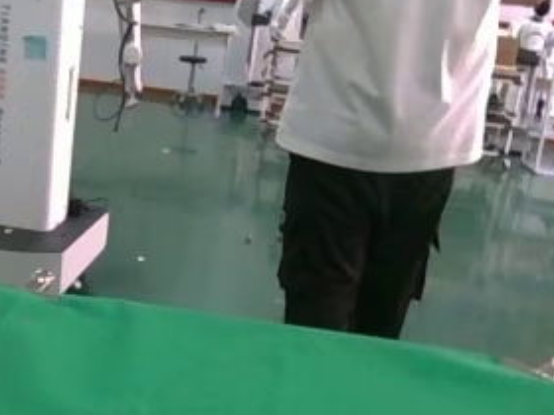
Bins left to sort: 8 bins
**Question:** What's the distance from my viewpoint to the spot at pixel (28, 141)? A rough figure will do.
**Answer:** 230 cm

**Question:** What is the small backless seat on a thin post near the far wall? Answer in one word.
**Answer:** Stool

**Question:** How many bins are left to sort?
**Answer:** There are 8 bins left to sort.

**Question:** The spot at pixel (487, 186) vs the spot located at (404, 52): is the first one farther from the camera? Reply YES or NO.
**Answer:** YES

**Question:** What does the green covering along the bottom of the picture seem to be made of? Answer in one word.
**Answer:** Fabric

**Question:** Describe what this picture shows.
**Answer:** Someone in a white top and dark cargo trousers stands in a workshop-like room with a shiny green floor, behind a surface covered in green cloth.

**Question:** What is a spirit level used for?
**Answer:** A spirit level is used to check whether a surface is perfectly horizontal or vertical.

